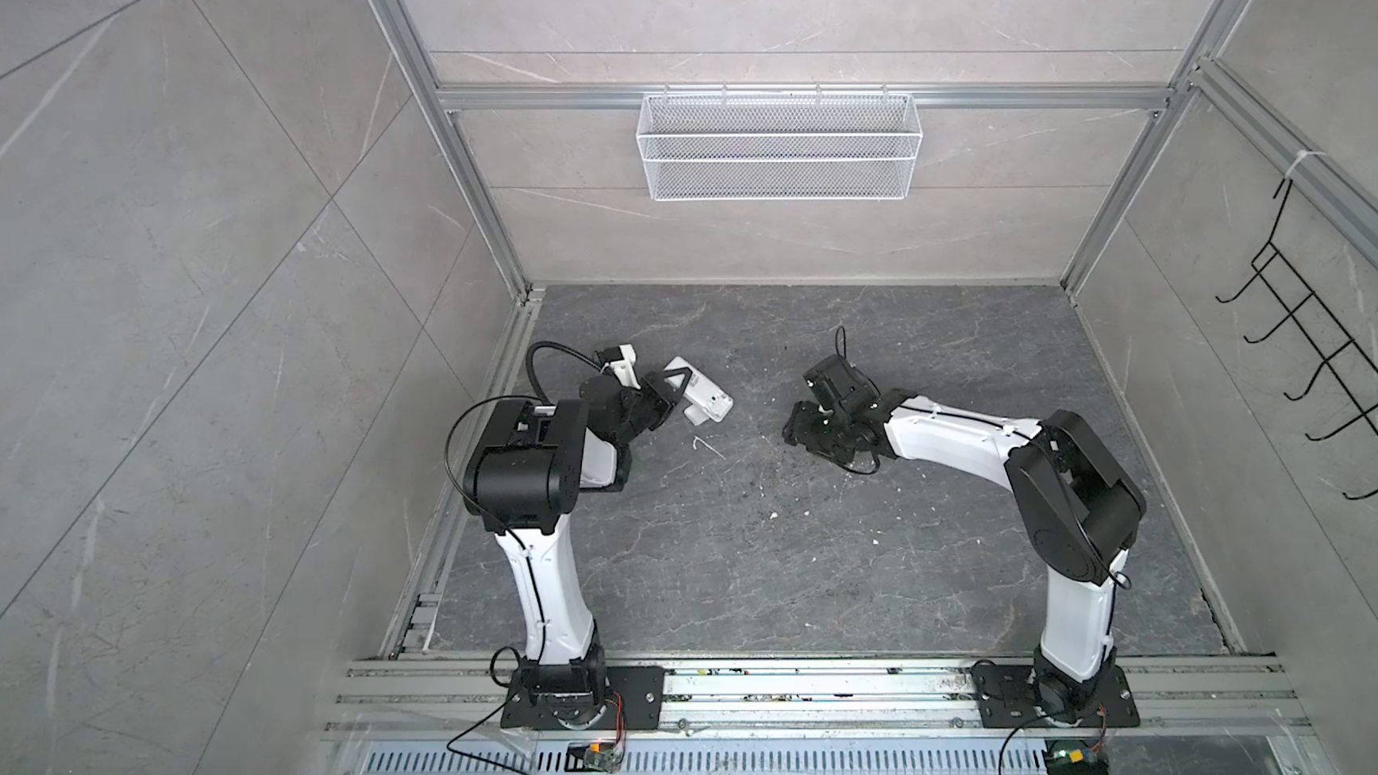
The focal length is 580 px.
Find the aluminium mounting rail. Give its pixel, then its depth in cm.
(1181, 696), 76.7 cm
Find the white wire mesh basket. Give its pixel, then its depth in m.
(850, 152), 0.902 m
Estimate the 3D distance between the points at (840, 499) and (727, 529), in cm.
18.5
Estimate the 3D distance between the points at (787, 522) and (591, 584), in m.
0.303
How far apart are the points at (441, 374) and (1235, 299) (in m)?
1.257
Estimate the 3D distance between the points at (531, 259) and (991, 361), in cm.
96.0
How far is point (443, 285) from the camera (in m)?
0.997
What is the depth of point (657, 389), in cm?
89.9
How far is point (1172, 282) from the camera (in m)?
0.996
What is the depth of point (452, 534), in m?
0.909
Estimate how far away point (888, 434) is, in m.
0.680
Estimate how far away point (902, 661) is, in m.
0.783
